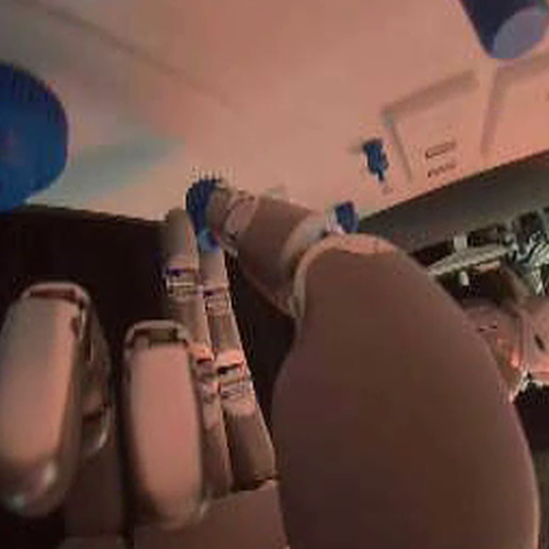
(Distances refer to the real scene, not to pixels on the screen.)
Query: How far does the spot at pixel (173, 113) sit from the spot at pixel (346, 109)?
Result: About 0.083 m.
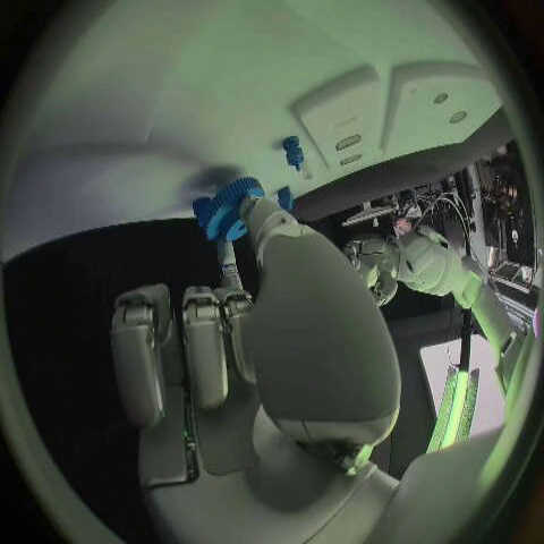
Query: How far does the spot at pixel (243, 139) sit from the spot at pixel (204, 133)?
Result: About 0.027 m.
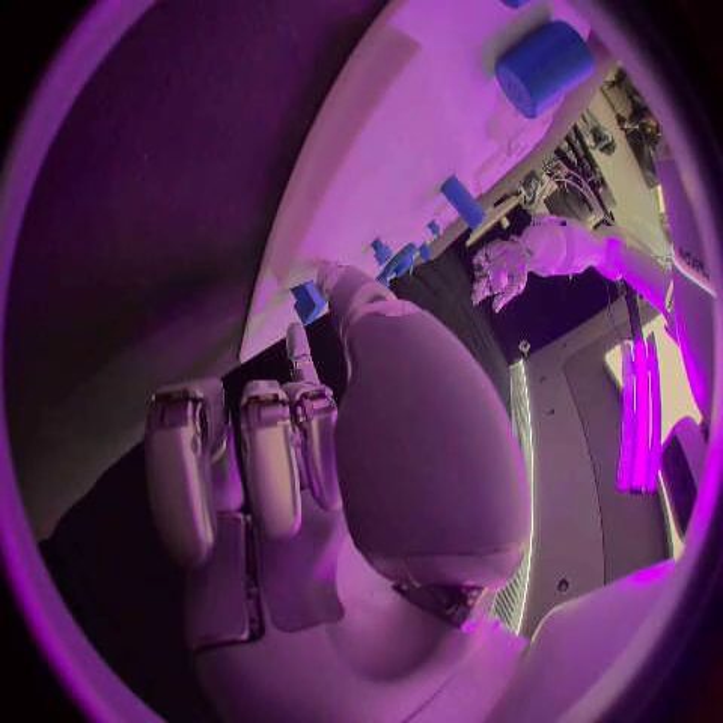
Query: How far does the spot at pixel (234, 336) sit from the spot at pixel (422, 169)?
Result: About 0.161 m.
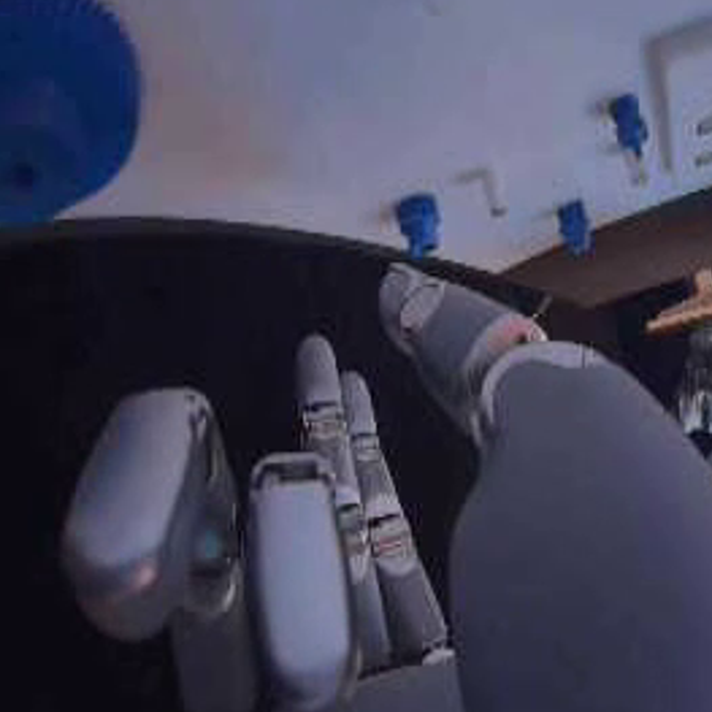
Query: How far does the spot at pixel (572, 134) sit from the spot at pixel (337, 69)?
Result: About 0.108 m.
